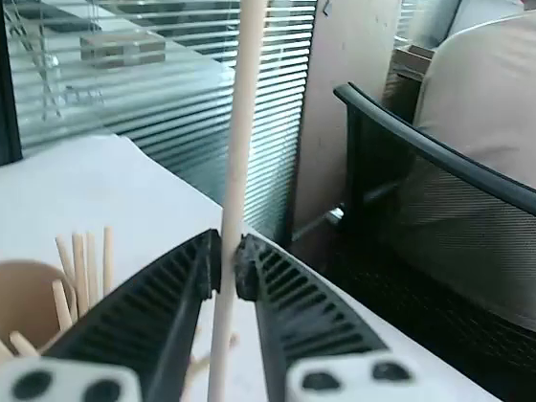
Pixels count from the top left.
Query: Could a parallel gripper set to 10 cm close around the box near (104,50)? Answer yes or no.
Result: Yes.
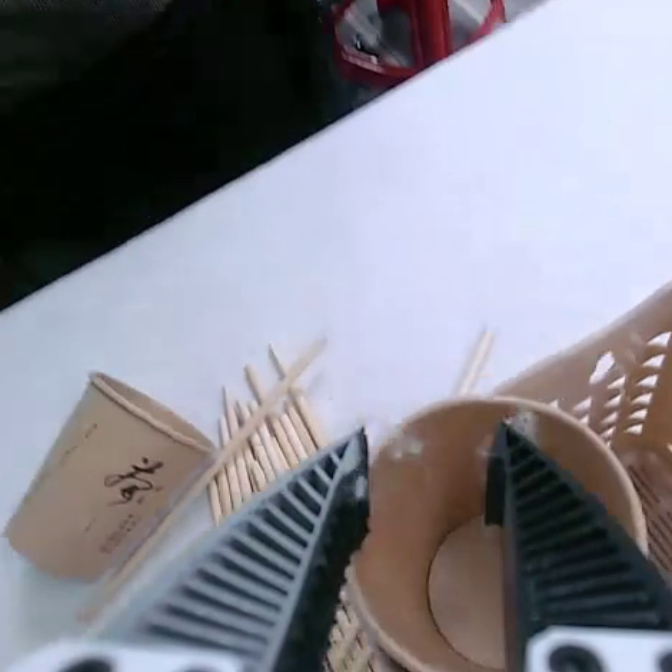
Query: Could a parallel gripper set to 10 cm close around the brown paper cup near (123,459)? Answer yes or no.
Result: Yes.
